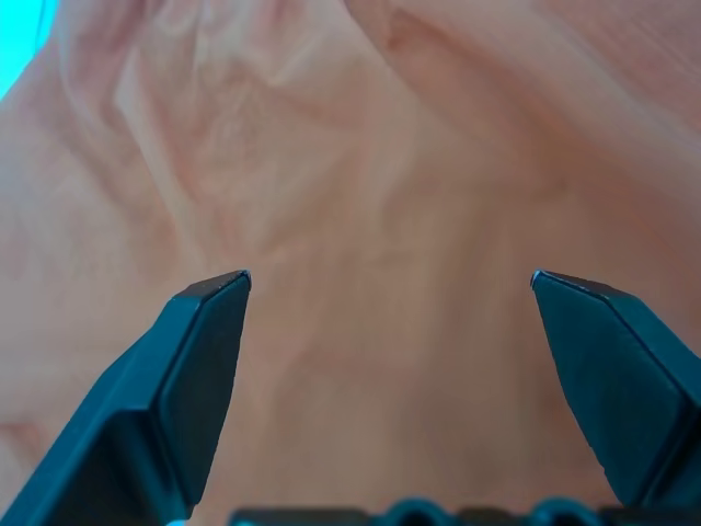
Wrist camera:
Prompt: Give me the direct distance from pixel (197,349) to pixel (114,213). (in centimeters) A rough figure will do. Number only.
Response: 17

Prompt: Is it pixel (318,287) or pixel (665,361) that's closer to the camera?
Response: pixel (665,361)

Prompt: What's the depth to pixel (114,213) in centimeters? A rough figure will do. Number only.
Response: 21

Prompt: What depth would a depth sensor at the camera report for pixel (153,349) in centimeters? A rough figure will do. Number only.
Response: 7

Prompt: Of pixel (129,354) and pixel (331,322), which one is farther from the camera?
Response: pixel (331,322)

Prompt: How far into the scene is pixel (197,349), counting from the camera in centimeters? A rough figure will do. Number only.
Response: 7

